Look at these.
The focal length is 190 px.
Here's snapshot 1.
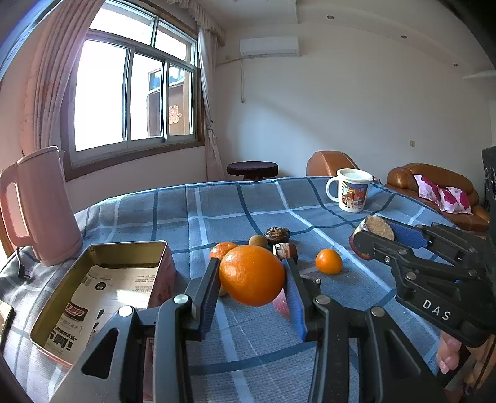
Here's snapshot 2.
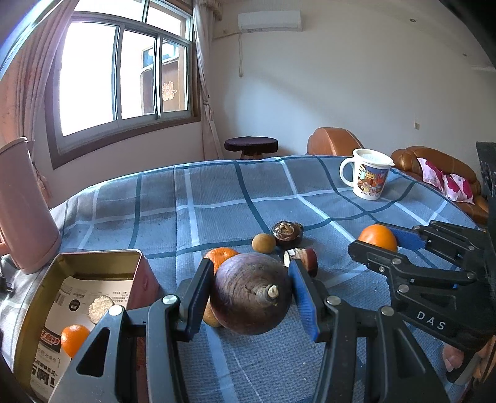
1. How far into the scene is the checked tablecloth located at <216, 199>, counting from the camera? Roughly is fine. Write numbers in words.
Thirty-four centimetres.
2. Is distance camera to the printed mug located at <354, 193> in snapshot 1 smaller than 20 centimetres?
No.
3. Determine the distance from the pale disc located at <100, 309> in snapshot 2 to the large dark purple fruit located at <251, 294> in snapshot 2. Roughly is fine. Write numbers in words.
Fifteen centimetres.
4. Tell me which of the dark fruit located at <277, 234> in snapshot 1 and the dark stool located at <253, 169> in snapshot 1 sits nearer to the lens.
The dark fruit.
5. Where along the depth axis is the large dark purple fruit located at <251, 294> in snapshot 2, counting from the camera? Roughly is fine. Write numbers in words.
Nine centimetres.
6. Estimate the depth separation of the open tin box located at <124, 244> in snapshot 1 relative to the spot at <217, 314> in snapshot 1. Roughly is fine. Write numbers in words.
Five centimetres.
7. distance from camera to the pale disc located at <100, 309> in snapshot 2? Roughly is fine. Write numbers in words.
Twelve centimetres.
